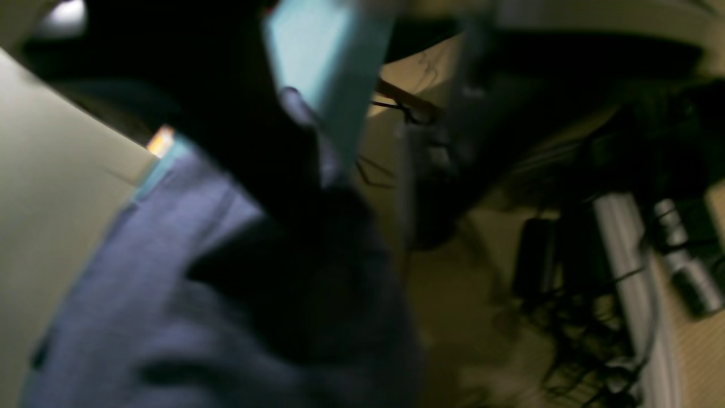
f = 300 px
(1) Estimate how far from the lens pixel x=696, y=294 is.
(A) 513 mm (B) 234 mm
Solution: (A)
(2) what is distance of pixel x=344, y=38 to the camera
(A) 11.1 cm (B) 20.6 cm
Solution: (B)
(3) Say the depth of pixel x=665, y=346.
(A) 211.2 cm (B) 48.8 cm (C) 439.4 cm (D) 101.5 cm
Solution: (B)
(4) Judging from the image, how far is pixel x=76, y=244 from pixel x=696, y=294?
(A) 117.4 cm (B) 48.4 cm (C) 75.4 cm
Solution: (A)
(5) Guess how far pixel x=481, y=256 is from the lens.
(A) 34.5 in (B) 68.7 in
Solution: (A)
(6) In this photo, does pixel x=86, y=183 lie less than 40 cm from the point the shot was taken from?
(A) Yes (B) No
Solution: (B)
